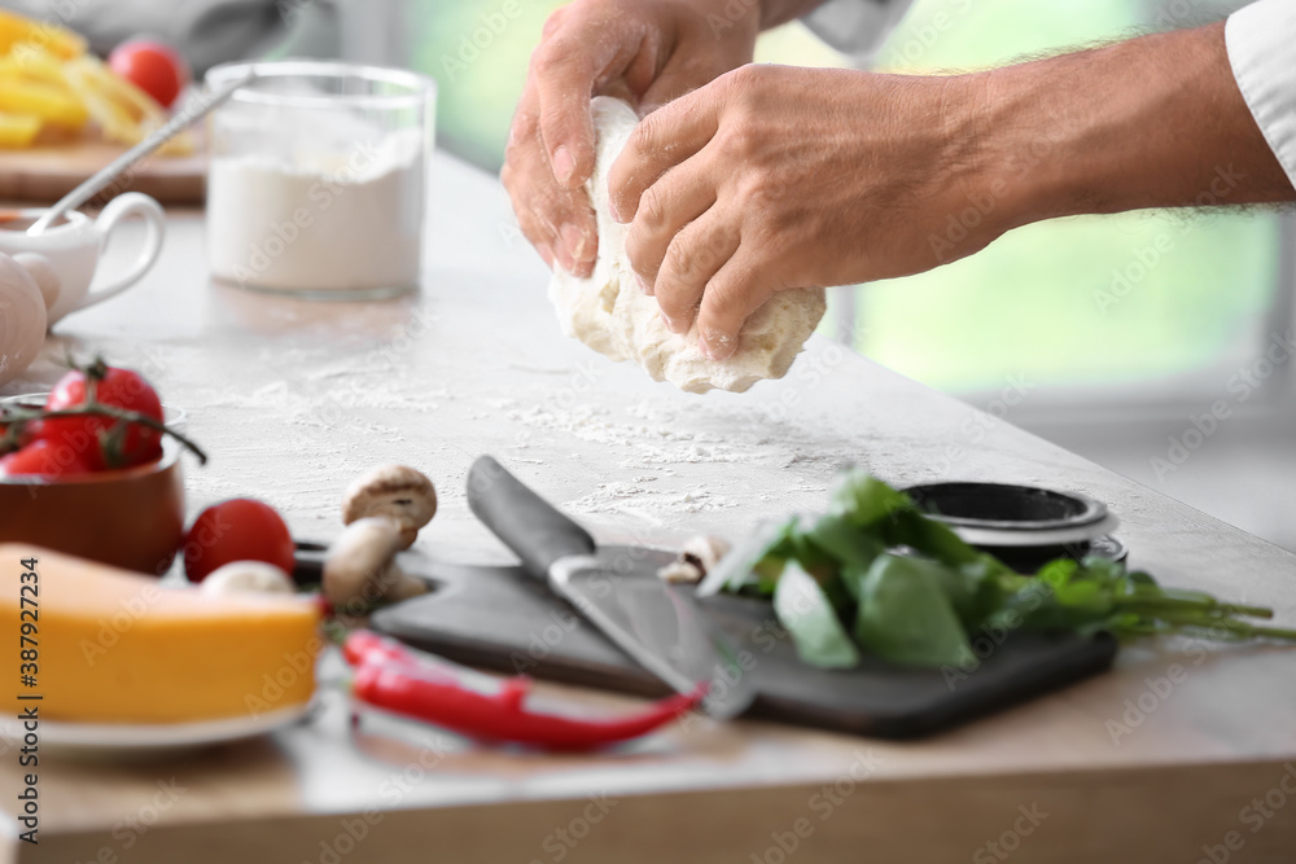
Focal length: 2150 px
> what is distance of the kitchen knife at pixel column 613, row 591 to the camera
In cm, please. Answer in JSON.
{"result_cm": 77.1}
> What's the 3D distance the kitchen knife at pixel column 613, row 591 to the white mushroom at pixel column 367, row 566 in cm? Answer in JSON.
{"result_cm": 9.7}
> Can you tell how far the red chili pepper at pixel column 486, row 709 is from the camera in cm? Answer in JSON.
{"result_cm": 71.3}
